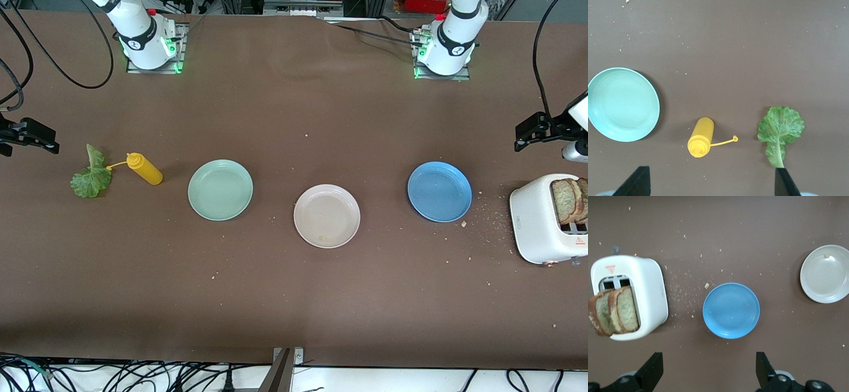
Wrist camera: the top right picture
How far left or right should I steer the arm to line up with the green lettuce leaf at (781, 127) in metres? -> 0.151 right
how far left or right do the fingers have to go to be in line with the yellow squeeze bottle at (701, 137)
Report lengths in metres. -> 0.042 left
